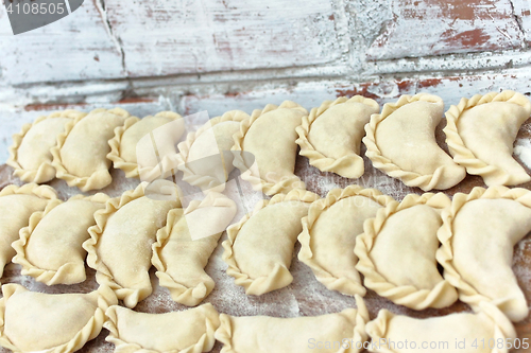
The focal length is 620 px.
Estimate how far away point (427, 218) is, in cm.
39.9
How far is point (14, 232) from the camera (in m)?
0.479
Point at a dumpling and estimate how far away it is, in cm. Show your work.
Location: (126, 243)
Opposite edges: (118, 298), (140, 183)
Apparent size = √((140 − 118)² + (298 − 183)²) = 117 px
Physical size ≈ 8.4 cm
Depth = focal length × physical size ÷ apparent size = 620 × 8.4 ÷ 117 = 44.5 cm
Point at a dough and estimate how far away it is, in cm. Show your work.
Location: (406, 252)
Opposite edges: (404, 198), (411, 307)
Apparent size = √((411 − 404)² + (307 − 198)²) = 109 px
Physical size ≈ 6.8 cm
Depth = focal length × physical size ÷ apparent size = 620 × 6.8 ÷ 109 = 38.7 cm
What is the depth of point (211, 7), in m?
0.572
